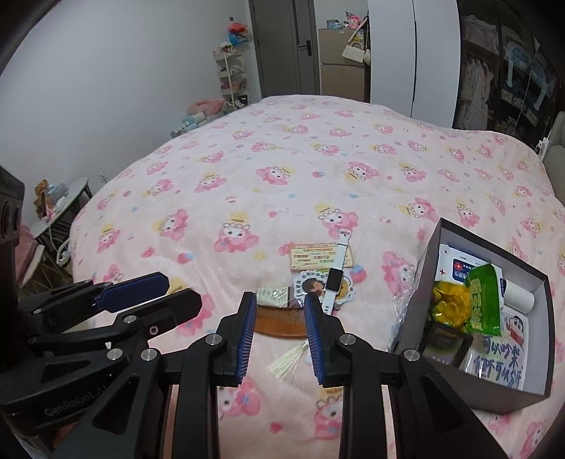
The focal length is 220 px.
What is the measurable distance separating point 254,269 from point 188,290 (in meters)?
0.244

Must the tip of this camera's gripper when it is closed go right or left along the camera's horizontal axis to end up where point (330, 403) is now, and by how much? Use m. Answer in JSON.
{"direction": "right", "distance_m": 0.062}

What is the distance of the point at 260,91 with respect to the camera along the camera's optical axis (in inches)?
97.74

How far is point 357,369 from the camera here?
0.060 m

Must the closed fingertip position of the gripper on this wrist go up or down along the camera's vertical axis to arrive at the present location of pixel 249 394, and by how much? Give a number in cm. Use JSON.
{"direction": "down", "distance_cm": 16.0}

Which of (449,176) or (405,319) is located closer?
(405,319)

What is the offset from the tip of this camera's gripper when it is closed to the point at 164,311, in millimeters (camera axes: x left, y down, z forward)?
(61, 1, -30)

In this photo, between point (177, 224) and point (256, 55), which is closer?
point (177, 224)

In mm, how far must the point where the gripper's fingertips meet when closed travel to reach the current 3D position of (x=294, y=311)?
193

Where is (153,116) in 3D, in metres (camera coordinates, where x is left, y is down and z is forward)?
(1.231, -1.221, 1.608)

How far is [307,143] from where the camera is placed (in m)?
0.667

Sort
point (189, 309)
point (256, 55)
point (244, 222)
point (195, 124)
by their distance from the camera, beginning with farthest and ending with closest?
point (256, 55)
point (195, 124)
point (244, 222)
point (189, 309)

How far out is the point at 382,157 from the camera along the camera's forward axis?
1.903 feet

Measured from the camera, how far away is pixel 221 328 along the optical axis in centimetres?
8.7

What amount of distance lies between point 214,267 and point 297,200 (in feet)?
0.749

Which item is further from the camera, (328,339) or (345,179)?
(345,179)

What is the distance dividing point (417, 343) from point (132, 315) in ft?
0.754

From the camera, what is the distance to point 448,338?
0.645ft

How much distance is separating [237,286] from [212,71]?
2.567 m

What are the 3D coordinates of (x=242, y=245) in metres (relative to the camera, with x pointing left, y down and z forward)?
(0.066, 0.007, 0.391)

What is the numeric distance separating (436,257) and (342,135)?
0.597 m

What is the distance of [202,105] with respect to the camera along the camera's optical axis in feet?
5.891

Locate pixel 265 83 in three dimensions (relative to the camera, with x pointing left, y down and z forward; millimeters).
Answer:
(195, -2156, 2396)

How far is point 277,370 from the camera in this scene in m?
0.247

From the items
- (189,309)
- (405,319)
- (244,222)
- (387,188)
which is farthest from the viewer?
(387,188)

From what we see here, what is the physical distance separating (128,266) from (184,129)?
191.3cm

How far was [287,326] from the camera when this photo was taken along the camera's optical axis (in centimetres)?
28.9
